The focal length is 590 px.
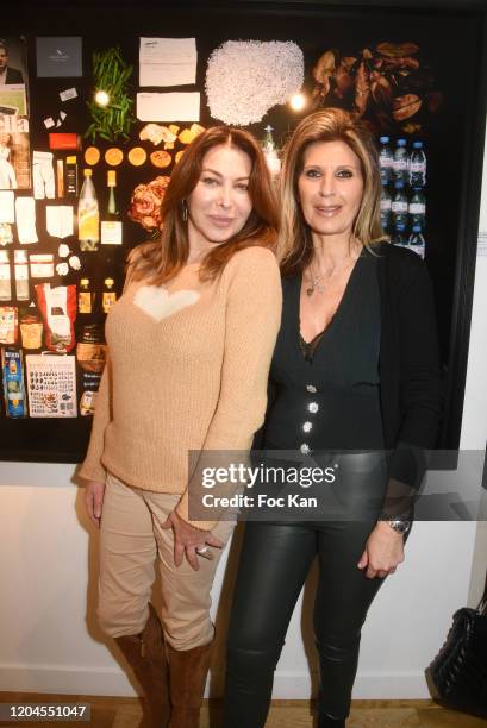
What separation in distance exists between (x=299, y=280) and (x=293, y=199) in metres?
0.21

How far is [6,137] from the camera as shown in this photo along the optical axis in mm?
1687

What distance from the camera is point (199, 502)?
4.45 feet

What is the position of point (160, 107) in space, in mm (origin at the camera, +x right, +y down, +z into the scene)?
(-234, -721, 1664)

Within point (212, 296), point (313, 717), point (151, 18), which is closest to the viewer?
point (212, 296)

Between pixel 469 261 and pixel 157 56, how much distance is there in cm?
105

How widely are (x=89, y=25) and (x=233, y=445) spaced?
1.23 meters

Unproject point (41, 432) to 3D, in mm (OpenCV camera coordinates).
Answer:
(-635, 215, 1856)

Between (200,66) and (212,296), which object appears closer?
(212,296)

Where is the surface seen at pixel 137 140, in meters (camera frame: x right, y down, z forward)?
(-0.30, -0.63, 1.68)

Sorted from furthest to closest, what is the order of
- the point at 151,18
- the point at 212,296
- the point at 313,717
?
the point at 313,717 > the point at 151,18 > the point at 212,296

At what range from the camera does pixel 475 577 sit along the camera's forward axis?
6.56 feet

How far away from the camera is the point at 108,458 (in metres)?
1.51

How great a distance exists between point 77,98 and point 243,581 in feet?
4.56

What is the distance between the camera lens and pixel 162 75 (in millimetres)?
1647

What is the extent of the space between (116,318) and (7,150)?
664mm

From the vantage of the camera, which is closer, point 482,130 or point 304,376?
point 304,376

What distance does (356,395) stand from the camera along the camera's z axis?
1414 millimetres

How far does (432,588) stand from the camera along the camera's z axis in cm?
202

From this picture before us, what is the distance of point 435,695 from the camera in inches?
80.2

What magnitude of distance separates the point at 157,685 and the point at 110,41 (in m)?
1.80

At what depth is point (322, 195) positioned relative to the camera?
1410 millimetres

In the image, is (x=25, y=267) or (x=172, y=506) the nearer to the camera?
(x=172, y=506)
